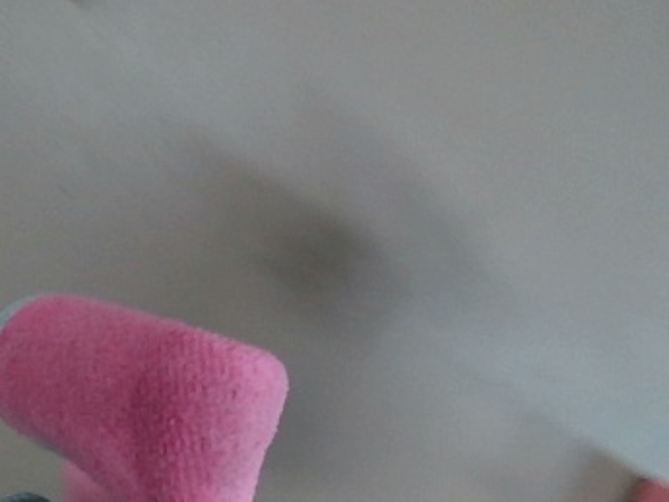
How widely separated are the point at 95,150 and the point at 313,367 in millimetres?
225

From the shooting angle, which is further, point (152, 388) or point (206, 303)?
point (206, 303)

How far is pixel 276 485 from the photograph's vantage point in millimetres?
546

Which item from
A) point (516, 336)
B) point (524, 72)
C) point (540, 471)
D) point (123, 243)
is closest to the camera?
point (123, 243)

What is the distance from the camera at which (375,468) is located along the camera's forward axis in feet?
1.98

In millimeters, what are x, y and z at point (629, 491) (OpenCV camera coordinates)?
(327, 270, 859)

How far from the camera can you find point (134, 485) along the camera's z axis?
0.494ft

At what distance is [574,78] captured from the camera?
2.126 ft

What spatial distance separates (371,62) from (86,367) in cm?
39.5

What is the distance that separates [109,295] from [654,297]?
1.886 feet

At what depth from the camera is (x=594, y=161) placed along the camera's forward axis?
0.69 m

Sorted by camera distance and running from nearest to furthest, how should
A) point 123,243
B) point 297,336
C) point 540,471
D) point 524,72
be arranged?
point 123,243 < point 297,336 < point 524,72 < point 540,471

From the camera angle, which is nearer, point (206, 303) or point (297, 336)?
point (206, 303)

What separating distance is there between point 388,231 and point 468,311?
4.57 inches

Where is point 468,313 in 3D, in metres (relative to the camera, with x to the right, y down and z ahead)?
(0.108, 0.052, 0.632)

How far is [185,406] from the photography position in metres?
0.15

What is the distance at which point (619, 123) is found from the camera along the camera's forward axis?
69.6 centimetres

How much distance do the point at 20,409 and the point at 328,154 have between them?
36.5 cm

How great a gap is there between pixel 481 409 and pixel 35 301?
533 millimetres

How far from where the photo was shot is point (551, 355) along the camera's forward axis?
2.341 feet

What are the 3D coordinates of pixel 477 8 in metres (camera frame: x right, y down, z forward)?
(0.099, -0.171, 0.569)

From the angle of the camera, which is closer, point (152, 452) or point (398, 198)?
point (152, 452)

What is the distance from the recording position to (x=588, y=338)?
2.431 feet
